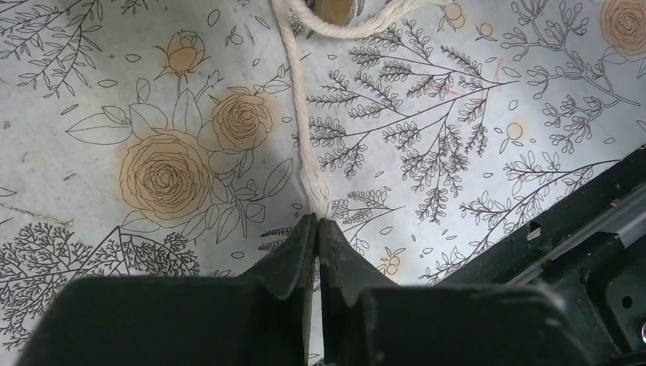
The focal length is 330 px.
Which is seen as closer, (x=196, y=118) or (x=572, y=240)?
(x=196, y=118)

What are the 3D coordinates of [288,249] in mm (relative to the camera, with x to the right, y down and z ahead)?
(-11, 20, 103)

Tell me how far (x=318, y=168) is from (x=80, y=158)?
4.04 inches

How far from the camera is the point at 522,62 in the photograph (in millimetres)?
172

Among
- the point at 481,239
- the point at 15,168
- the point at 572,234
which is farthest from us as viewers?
the point at 572,234

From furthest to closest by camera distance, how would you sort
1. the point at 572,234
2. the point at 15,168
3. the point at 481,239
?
1. the point at 572,234
2. the point at 481,239
3. the point at 15,168

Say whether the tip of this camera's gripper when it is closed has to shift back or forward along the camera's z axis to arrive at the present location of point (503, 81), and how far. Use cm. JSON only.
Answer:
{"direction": "forward", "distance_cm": 2.1}

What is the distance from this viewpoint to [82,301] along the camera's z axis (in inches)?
1.26

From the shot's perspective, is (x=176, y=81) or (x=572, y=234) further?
(x=572, y=234)

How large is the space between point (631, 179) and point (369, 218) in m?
0.165

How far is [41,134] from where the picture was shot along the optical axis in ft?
0.446

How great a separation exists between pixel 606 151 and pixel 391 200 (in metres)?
0.127

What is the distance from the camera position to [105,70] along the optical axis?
140mm

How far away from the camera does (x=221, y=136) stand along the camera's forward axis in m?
0.147

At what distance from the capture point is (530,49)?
0.173 metres

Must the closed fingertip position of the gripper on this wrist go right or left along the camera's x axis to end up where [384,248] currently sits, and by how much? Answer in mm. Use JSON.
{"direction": "right", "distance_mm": 31}

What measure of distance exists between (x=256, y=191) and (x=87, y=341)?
0.120 meters

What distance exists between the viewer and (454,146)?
0.541 ft

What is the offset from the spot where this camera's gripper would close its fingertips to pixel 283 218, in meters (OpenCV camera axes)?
(-0.017, -0.004, 0.002)

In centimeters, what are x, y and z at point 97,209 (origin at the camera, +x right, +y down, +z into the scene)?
(-9.7, 1.0, 13.9)

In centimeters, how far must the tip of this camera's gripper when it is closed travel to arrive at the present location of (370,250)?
2.8

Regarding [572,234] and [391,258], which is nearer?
[391,258]

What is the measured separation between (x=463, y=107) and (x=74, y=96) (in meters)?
0.180

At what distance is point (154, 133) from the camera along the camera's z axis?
0.469ft

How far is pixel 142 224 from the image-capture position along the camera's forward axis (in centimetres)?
14.1

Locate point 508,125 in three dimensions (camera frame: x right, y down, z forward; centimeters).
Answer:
(9.6, -3.2, 17.0)

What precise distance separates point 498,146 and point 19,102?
220 millimetres
